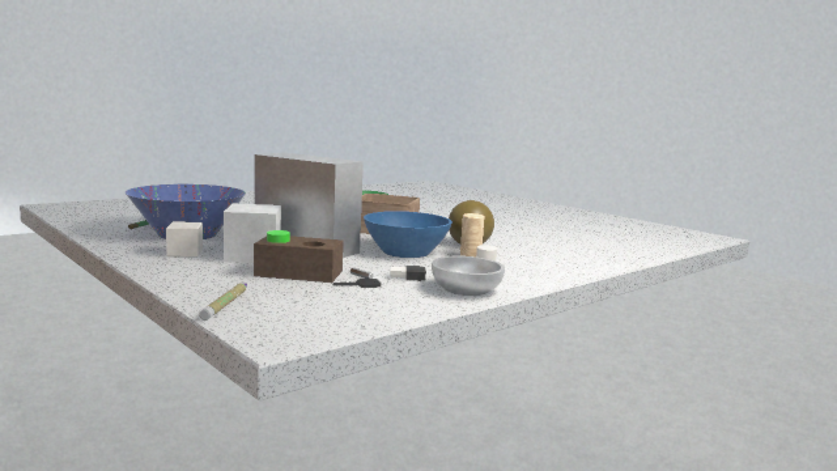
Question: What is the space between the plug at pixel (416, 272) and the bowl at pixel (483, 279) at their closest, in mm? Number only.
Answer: 14

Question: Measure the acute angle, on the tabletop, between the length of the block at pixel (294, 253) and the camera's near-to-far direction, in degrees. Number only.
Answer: 84

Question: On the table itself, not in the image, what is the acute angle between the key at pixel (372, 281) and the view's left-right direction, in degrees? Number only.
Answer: 17

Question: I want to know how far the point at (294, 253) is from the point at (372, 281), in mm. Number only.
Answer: 90

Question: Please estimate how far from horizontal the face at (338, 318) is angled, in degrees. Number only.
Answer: 0

